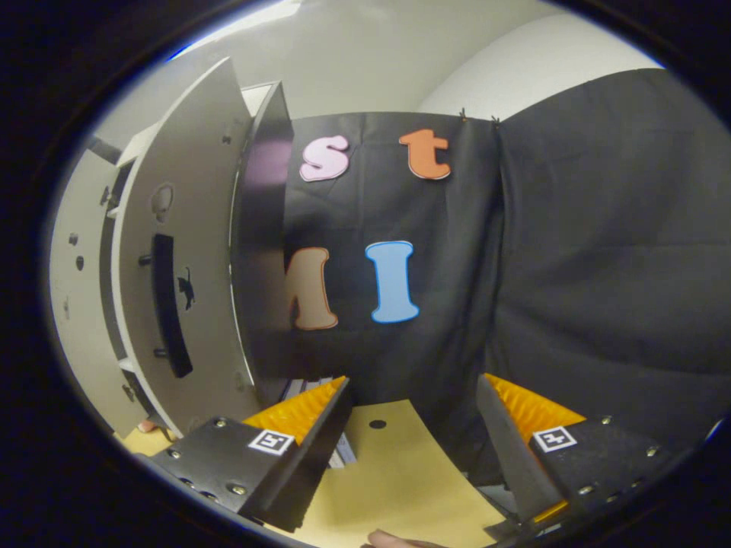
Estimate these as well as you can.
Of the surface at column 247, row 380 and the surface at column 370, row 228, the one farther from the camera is the surface at column 370, row 228.
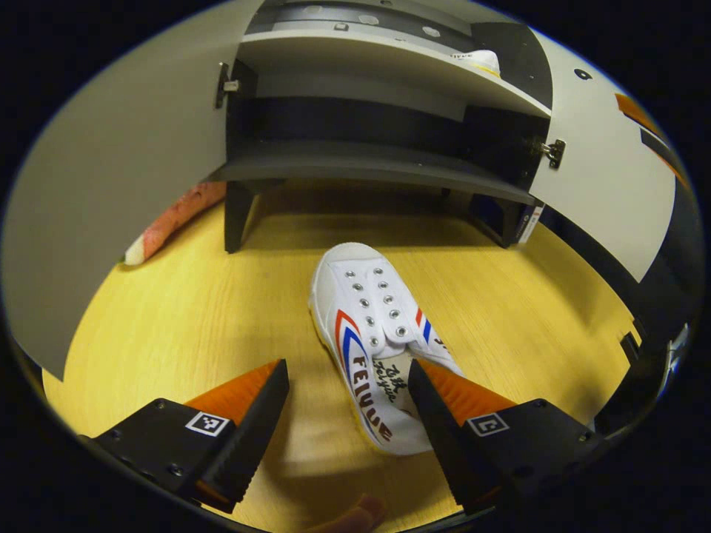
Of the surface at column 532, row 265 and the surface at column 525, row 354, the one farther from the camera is the surface at column 532, row 265.
